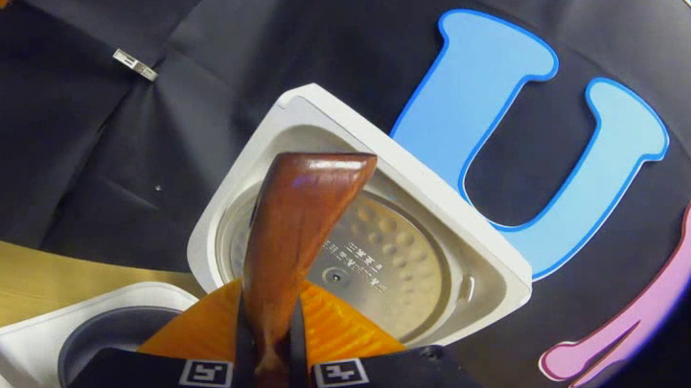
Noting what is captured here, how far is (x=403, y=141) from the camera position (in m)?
0.335

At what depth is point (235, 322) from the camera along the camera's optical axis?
0.100 meters

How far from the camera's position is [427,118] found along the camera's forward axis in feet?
1.062

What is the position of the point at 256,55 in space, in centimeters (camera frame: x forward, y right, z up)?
(33.8, -10.6, 19.9)

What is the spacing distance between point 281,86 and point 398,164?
0.247 meters

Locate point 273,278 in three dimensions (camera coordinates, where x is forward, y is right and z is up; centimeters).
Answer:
(9.4, -2.1, -3.1)

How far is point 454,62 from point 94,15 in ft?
2.029

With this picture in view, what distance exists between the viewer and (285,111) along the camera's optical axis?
16.3 centimetres

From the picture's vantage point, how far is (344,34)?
0.317 meters

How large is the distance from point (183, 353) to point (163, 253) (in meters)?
0.468

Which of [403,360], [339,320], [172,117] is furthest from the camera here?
[172,117]

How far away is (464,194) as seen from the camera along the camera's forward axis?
12.97 inches

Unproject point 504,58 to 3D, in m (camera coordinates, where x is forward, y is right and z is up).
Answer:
(0.290, 0.197, 0.158)

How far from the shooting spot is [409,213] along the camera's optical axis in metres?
0.177

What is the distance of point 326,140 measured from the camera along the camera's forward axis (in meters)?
0.168

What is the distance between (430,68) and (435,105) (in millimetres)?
48

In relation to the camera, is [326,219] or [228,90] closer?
[326,219]

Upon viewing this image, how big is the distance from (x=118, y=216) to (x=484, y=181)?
0.596 metres

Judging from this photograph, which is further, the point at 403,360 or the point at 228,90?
the point at 228,90

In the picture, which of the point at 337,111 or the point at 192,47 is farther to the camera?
the point at 192,47

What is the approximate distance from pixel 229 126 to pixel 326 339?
0.344 metres

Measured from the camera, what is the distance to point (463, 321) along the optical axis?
7.26 inches

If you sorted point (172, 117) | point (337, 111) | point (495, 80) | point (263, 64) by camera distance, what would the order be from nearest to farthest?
point (337, 111)
point (495, 80)
point (263, 64)
point (172, 117)
